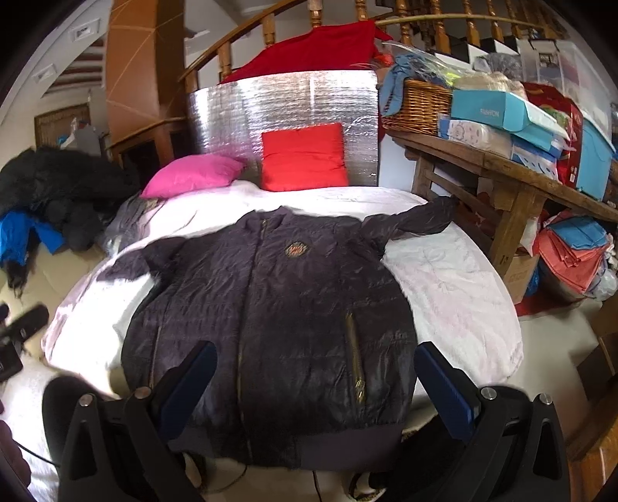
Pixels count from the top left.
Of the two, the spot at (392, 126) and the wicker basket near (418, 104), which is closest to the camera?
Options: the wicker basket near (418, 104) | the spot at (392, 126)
the wicker basket near (418, 104)
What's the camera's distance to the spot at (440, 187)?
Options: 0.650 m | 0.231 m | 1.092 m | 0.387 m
1.092 m
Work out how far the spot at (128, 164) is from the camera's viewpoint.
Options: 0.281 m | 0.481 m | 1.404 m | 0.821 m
0.821 m
